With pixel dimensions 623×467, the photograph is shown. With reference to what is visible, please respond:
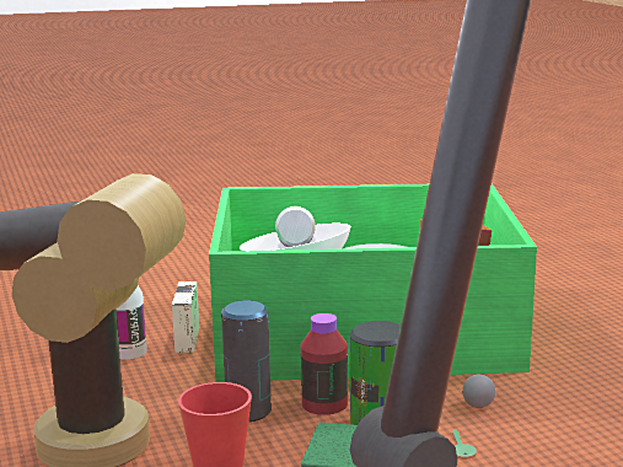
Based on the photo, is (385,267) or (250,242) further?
(250,242)

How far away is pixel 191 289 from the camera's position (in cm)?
142.1

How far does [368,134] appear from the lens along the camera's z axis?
2643 mm

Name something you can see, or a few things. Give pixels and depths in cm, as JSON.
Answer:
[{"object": "box", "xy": [186, 317], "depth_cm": 137.7}, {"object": "bottle", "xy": [323, 368], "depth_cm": 119.7}, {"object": "ball", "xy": [478, 391], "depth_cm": 120.2}, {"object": "can", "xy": [248, 353], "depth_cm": 117.2}]

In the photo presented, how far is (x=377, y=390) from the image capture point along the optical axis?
1.130m

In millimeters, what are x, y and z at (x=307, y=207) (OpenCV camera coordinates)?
(-5, -39, 1539)

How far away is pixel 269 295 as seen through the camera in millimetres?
1270

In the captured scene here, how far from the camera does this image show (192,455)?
1.093 metres

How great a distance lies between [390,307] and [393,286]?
2.8 cm

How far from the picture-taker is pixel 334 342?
1.199 metres

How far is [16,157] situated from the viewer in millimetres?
2447

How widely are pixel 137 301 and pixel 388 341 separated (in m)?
0.395

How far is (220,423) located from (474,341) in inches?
15.20

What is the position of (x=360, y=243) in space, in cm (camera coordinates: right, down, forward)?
(7.4, 1.6, 155.9)

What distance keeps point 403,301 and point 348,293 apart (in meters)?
0.070

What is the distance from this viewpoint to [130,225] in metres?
1.004
